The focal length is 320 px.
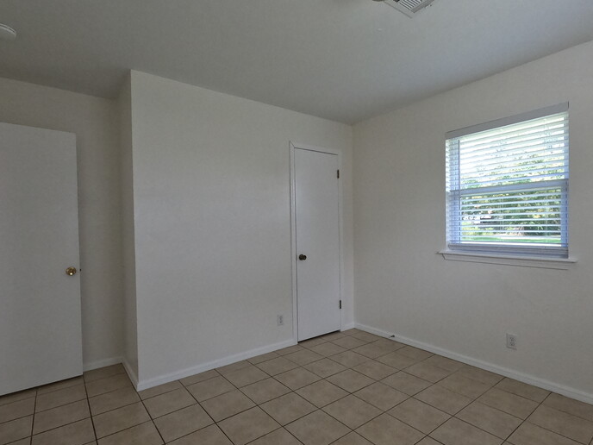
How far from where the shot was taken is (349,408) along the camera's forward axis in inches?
89.1

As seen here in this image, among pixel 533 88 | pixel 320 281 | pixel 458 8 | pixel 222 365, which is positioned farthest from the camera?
pixel 320 281

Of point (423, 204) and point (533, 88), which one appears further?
point (423, 204)

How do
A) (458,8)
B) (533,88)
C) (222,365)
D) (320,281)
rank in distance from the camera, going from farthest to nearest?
(320,281), (222,365), (533,88), (458,8)

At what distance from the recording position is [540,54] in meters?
2.44

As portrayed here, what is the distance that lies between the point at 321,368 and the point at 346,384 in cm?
36

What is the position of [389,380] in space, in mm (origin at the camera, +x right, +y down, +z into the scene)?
(792, 1349, 2656)

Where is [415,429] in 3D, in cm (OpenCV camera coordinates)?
(77, 134, 201)

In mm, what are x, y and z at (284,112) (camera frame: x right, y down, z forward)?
(-123, -1203, 3552)

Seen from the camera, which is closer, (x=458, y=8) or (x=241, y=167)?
(x=458, y=8)

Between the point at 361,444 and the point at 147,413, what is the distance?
151 centimetres

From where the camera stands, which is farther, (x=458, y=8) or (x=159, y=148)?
(x=159, y=148)

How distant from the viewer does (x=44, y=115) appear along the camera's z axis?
2.92m

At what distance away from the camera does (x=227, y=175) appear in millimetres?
3136

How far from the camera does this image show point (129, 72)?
8.72ft

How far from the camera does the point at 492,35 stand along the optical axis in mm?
2192

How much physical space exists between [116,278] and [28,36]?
2.06 metres

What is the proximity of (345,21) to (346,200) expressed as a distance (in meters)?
2.30

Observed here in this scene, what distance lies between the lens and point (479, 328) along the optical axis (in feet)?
9.31

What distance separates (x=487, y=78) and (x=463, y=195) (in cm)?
103

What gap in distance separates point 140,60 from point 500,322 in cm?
363

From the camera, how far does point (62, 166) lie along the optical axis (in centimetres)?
284

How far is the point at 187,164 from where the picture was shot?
292cm
